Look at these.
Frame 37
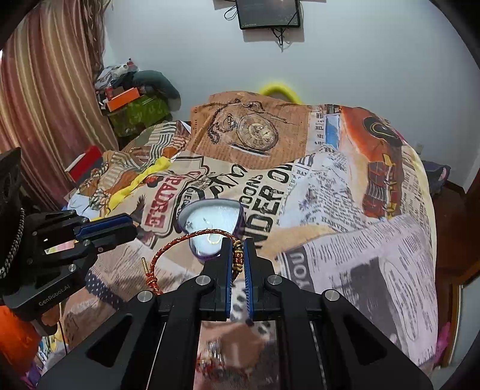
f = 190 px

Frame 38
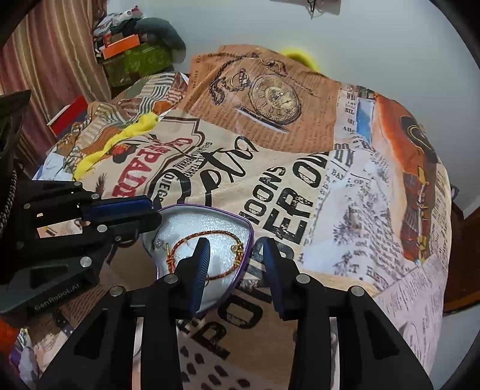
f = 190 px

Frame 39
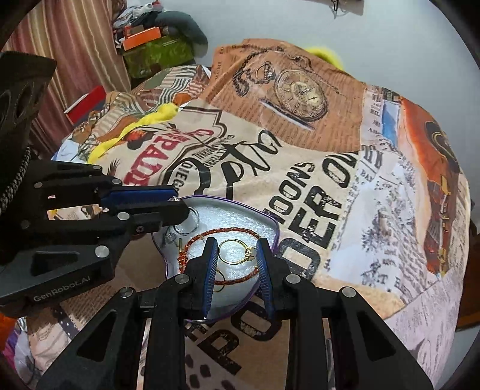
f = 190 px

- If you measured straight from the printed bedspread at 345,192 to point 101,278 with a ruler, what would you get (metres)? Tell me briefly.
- Somewhere around 0.223 m.
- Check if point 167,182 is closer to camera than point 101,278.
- no
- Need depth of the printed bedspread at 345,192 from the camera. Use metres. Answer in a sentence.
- It's 0.179 m away.
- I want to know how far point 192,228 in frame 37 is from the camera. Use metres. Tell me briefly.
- Roughly 0.272 m from the viewpoint.
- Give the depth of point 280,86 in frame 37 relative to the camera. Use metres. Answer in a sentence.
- The camera is 1.103 m from point 280,86 in frame 37.
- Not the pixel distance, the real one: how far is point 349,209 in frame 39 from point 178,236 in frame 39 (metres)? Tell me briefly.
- approx 0.169 m
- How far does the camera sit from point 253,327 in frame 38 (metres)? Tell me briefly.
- 0.123 m, roughly.
